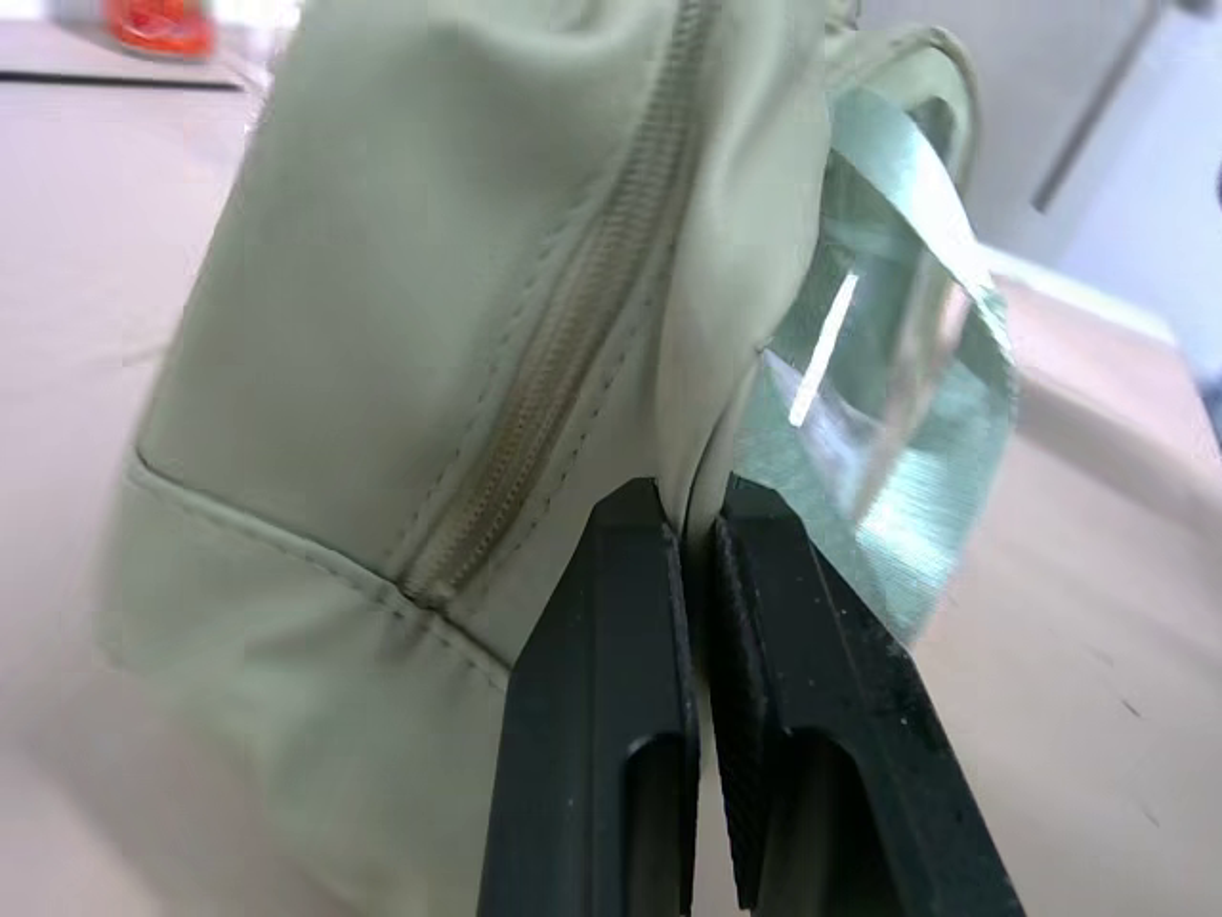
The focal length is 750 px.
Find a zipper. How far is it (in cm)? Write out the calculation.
Pixel: (596, 285)
Opposite edges: (441, 607), (700, 68)
Span in pixels = √((700 − 441)² + (607 − 68)²) = 598 px
True span ≈ 7.9 cm
Depth = focal length × true span ÷ span in pixels = 750 × 7.9 ÷ 598 = 9.9 cm
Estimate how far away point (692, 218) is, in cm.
8.8
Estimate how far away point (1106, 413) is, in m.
0.44
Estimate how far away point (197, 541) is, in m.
0.11
